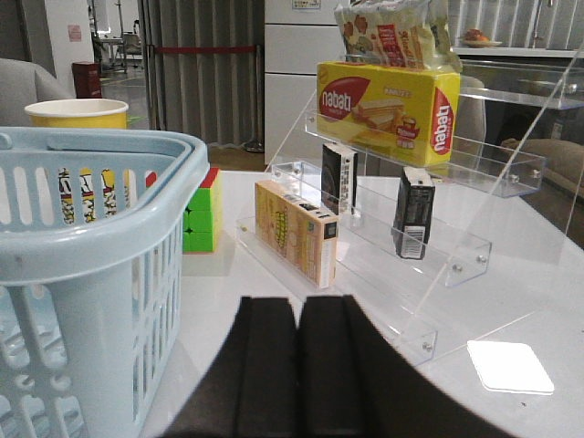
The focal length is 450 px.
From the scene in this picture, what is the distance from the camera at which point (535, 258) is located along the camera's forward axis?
58.9 cm

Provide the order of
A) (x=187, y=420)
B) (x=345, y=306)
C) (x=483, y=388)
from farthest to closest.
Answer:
1. (x=483, y=388)
2. (x=345, y=306)
3. (x=187, y=420)

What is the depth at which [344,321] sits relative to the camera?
10.2 cm

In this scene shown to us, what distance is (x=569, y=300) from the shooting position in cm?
50.4

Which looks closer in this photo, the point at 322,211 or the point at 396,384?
the point at 396,384

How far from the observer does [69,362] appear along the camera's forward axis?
23.9 cm

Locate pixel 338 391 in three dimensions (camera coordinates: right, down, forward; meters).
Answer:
(0.009, 0.033, 0.081)

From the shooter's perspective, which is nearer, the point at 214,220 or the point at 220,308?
the point at 220,308

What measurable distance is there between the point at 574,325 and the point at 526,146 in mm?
207

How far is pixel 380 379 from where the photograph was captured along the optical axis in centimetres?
8.0

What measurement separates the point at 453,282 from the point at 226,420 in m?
0.341

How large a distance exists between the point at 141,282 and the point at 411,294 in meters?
0.332

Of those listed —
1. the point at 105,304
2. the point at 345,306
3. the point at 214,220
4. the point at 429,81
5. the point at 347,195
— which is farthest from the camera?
the point at 214,220

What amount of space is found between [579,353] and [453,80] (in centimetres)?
27.9

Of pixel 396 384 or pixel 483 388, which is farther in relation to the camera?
pixel 483 388

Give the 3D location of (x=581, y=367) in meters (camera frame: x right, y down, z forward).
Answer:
(0.259, 0.140, 0.400)

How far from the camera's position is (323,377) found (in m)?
0.085

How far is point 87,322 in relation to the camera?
228mm

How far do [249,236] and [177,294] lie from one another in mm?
232

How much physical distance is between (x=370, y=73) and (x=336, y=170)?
111mm

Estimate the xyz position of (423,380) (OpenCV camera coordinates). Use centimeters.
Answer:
(2.4, 3.0, 7.9)

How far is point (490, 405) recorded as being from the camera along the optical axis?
0.356 metres

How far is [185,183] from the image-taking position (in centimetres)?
28.2
